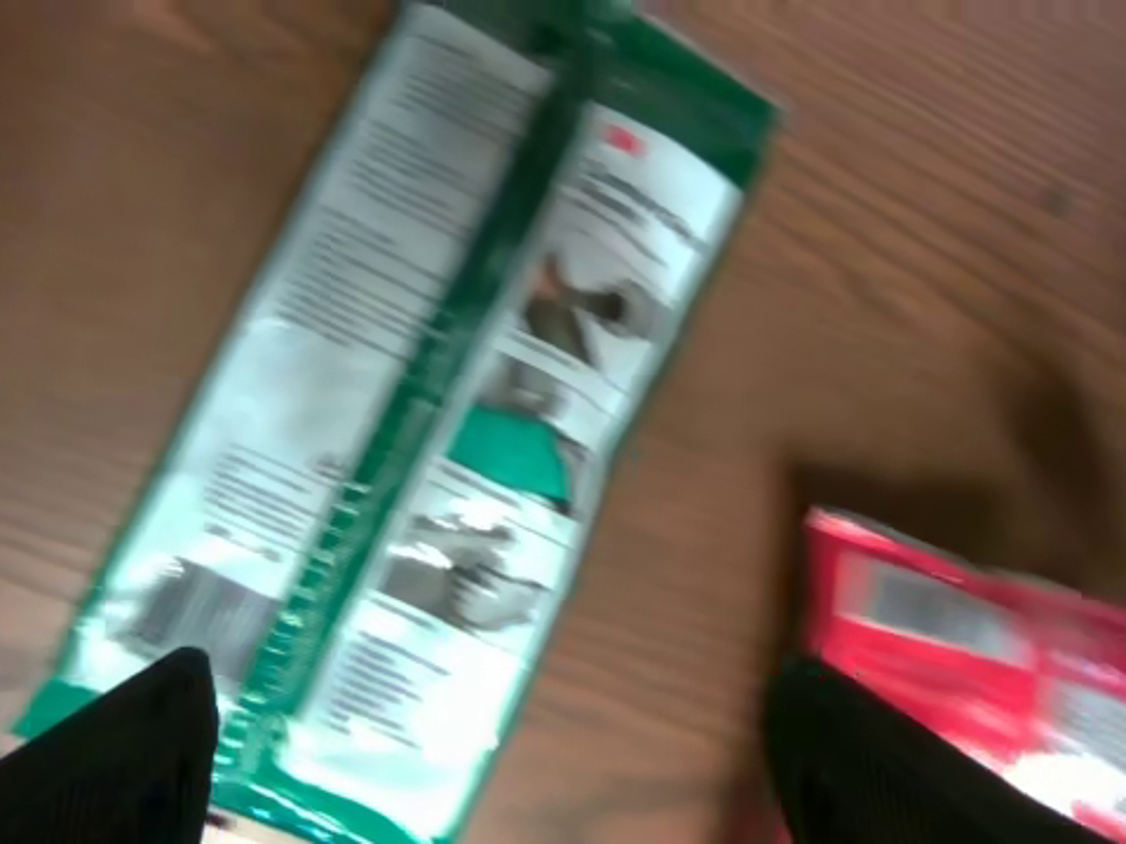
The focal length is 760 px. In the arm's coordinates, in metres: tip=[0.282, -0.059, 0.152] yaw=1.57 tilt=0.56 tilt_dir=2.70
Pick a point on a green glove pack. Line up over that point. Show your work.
Green glove pack: pixel (348, 549)
Where the gripper would land: (357, 550)
Error right in the picture: about -0.003 m
Error up in the picture: about 0.000 m
Picture right, in the arm's axes = (cos(yaw), sin(yaw)) = (cos(1.57), sin(1.57)) = (0.001, 1.000)
Picture up, in the arm's axes = (-sin(yaw), cos(yaw)) = (-1.000, 0.001)
Move = error right * picture right + error up * picture up = -0.003 * (0.001, 1.000) + 0.000 * (-1.000, 0.001) = (0.000, -0.003) m
Target = tip + move = (0.282, -0.059) + (0.000, -0.003) = (0.282, -0.062) m
Distance to move = sqrt(0.000^2 + (-0.003)^2) = 0.003 m
Lined up already (within 0.02 m)? 0.003 < 0.02, so yes
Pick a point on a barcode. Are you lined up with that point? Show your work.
Barcode: pixel (202, 610)
Where the gripper would land: (357, 550)
Error right in the picture: about -0.046 m
Error up in the picture: about -0.018 m
Picture right, in the arm's axes = (cos(yaw), sin(yaw)) = (cos(1.57), sin(1.57)) = (0.001, 1.000)
Picture up, in the arm's axes = (-sin(yaw), cos(yaw)) = (-1.000, 0.001)
Move = error right * picture right + error up * picture up = -0.046 * (0.001, 1.000) + (-0.018) * (-1.000, 0.001) = (0.018, -0.046) m
Target = tip + move = (0.282, -0.059) + (0.018, -0.046) = (0.300, -0.105) m
Distance to move = sqrt(0.018^2 + (-0.046)^2) = 0.049 m
Lined up (within 0.02 m)? 0.049 >= 0.02, so no
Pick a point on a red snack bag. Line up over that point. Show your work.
Red snack bag: pixel (1068, 683)
Where the gripper would land: (357, 550)
Error right in the picture: about 0.220 m
Error up in the picture: about -0.040 m
Picture right, in the arm's axes = (cos(yaw), sin(yaw)) = (cos(1.57), sin(1.57)) = (0.001, 1.000)
Picture up, in the arm's axes = (-sin(yaw), cos(yaw)) = (-1.000, 0.001)
Move = error right * picture right + error up * picture up = 0.220 * (0.001, 1.000) + (-0.040) * (-1.000, 0.001) = (0.040, 0.220) m
Target = tip + move = (0.282, -0.059) + (0.040, 0.220) = (0.322, 0.161) m
Distance to move = sqrt(0.040^2 + 0.220^2) = 0.224 m
Lined up already (within 0.02 m)? 0.224 >= 0.02, so no
